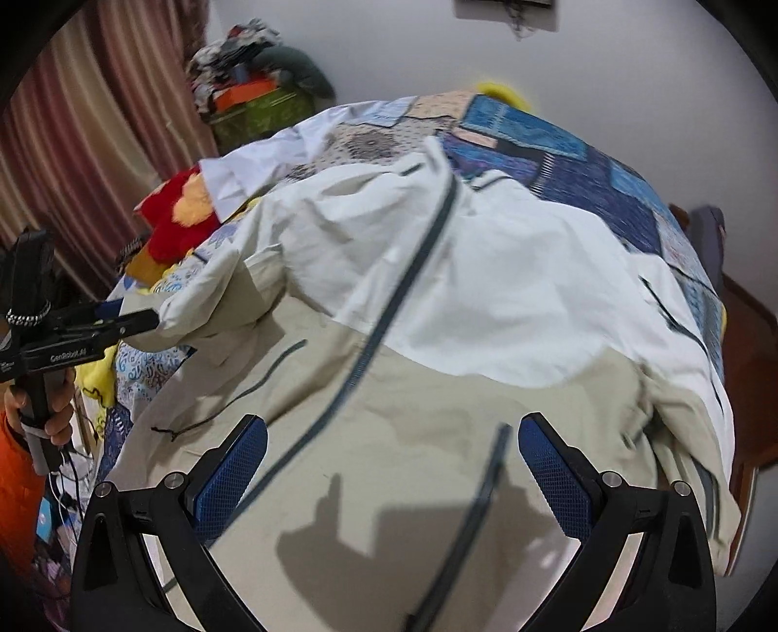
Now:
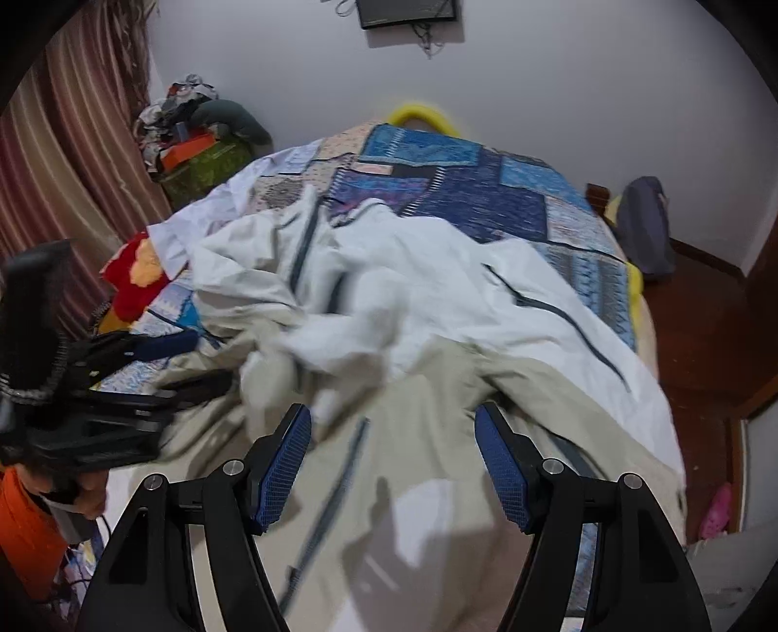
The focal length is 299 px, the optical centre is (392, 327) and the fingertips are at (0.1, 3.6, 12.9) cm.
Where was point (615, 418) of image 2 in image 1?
[721, 455]
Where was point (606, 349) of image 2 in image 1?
[717, 386]
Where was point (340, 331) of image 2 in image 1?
[494, 315]
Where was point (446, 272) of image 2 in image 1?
[616, 276]
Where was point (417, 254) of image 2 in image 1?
[587, 247]
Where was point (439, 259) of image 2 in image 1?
[607, 259]
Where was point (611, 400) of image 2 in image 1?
[721, 438]
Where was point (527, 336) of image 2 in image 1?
[687, 366]
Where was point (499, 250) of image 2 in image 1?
[645, 263]
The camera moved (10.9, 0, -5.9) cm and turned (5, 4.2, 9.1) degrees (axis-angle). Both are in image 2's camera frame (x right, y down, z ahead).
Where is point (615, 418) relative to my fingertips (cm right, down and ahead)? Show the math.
Match in image 1: (721, 455)
Lens distortion: too large to triangulate
Depth ≈ 17.8 cm
Right of the camera ≈ 17.5 cm
Down from the camera ≈ 7.1 cm
Offset = (right, down, depth) − fingertips = (17.5, 7.1, 17.8) − (0.1, 3.6, 12.9) = (17.4, 3.5, 4.9) cm
Between the fingers? no
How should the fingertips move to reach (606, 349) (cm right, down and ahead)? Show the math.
Match in image 1: (717, 386)
Lens distortion: too large to triangulate
Depth ≈ 22.8 cm
Right of the camera ≈ 20.1 cm
Down from the camera ≈ 2.1 cm
Offset = (right, down, depth) − fingertips = (20.1, 2.1, 22.8) − (0.1, 3.6, 12.9) = (20.0, -1.5, 9.9) cm
Between the fingers? no
